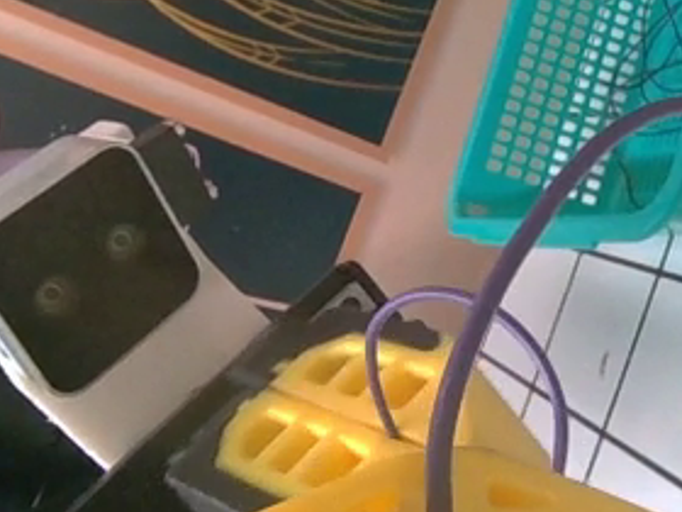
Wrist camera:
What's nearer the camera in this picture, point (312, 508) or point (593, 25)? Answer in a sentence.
Checking point (312, 508) against point (593, 25), the one with less depth is point (312, 508).
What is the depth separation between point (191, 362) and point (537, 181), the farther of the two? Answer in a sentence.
Point (537, 181) is farther from the camera than point (191, 362) by 40.6 cm.
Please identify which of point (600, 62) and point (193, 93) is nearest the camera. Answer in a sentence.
Between point (600, 62) and point (193, 93), the one closer to the camera is point (600, 62).
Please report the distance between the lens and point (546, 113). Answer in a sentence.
From where the picture was taken, point (546, 113) is about 63.4 cm away.
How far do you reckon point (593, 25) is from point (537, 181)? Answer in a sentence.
The Euclidean distance from point (593, 25) to point (537, 181) measures 11.7 cm.
